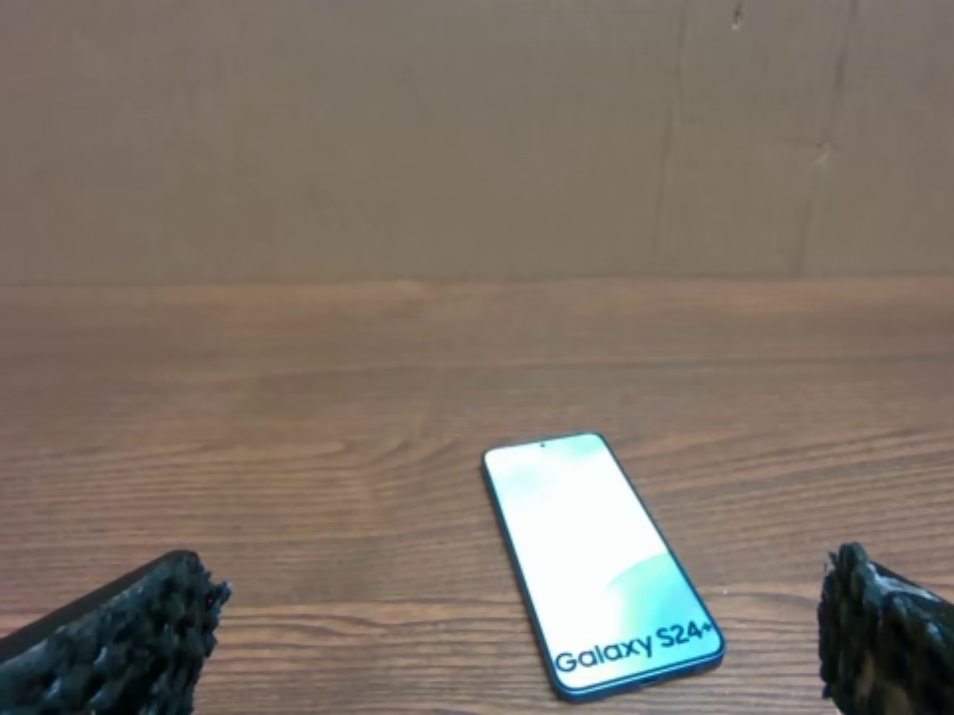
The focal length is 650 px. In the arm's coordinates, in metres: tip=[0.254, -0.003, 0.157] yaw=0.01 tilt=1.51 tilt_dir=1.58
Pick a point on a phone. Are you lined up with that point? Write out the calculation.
Phone: pixel (629, 634)
Spot straight below the gripper: below the image
Offset right in the image ≈ 0.047 m
Offset up in the image ≈ 0.113 m
Image right, in the arm's axes = (cos(yaw), sin(yaw)) = (cos(0.01), sin(0.01)) = (1.000, 0.010)
Image up, in the arm's axes = (-sin(yaw), cos(yaw)) = (-0.010, 1.000)
Move = offset right * image right + offset up * image up = 0.047 * (1.000, 0.010) + 0.113 * (-0.010, 1.000) = (0.046, 0.113) m
Target = tip + move = (0.254, -0.003) + (0.046, 0.113) = (0.300, 0.110) m
Length of the move = sqrt(0.046^2 + 0.113^2) = 0.122 m
Lined up (within 0.02 m)? 0.122 >= 0.02, so no
